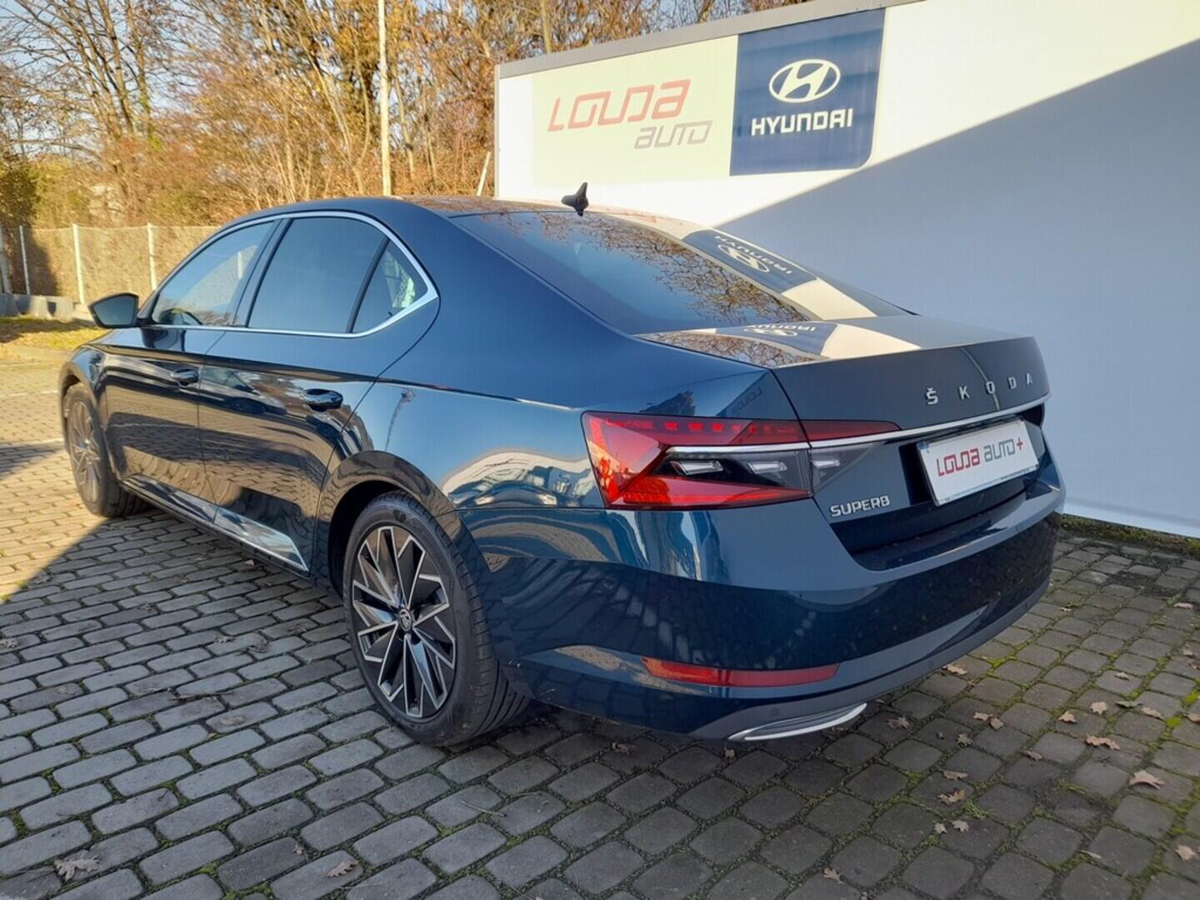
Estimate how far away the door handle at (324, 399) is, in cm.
219.4
